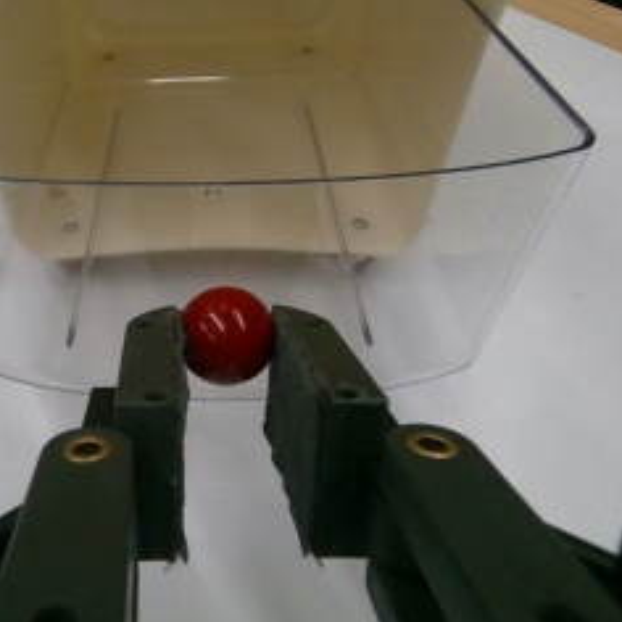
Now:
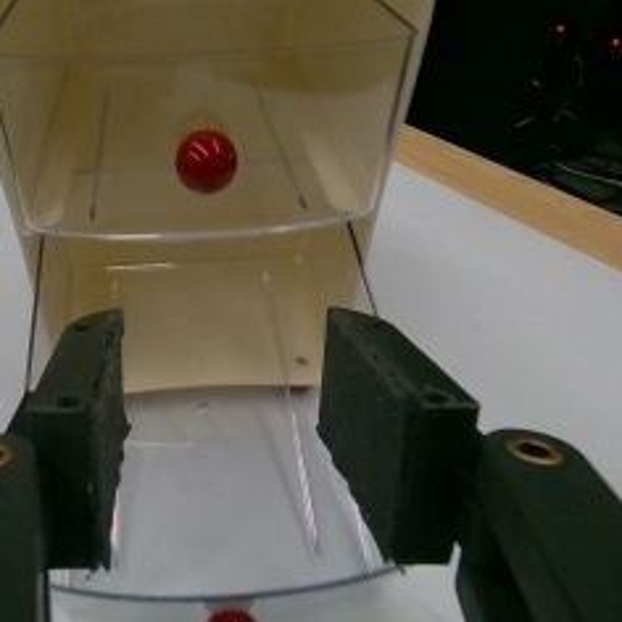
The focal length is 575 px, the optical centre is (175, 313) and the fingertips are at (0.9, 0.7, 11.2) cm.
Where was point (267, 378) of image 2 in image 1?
[317, 243]
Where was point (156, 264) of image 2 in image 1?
[161, 80]
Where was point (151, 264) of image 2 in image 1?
[154, 80]
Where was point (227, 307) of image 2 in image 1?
[258, 143]
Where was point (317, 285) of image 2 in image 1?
[374, 114]
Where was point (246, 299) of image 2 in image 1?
[282, 132]
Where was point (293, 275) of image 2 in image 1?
[341, 98]
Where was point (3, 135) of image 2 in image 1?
out of view
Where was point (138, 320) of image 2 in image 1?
[144, 163]
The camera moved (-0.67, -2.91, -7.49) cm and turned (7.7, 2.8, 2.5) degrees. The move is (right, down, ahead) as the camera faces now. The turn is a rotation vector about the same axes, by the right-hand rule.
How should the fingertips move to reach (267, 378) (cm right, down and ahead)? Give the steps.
Match in image 1: (317, 243)
Lens distortion: small
Corrected for the turn = (317, 243) rotated by (-7.7, -2.8, -2.5) degrees = (285, 316)
Shift in y = 316 - 378 = -62 px
Pixels from centre = 316 - 313 = 3 px
Depth = (focal length * move down - pixels from centre * move ahead) / shift = (575 * (-2.91) - 3 * (-7.49)) / (-62) = (-1673.25 - (-22.47)) / (-62) = -1650.78 / (-62) = 26.6 cm
Right of the camera = (x - centre x) * depth / focal length = (267 - 175) * 26.6 / 575 = 4.3 cm
Down from the camera = (y - centre y) * depth / focal length = (378 - 313) * 26.6 / 575 = 3.0 cm
Offset = (right, down, depth) - fingertips = (4.3, 3.0, 26.6) - (0.9, 0.7, 11.2) = (3.4, 2.3, 15.4) cm
Would the fingertips close on that exact spot? no
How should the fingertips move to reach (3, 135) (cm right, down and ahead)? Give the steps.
Match in image 1: out of view, so can't triangulate
Depth by eye ~ 17.5 cm
Right of the camera = (x - centre x) * depth / focal length = (3 - 175) * 17.5 / 575 = -5.2 cm
Down from the camera = (y - centre y) * depth / focal length = (135 - 313) * 17.5 / 575 = -5.4 cm
Offset = (right, down, depth) - fingertips = (-5.2, -5.4, 17.5) - (0.9, 0.7, 11.2) = (-6.1, -6.1, 6.3) cm
Would the fingertips close on that exact spot? no
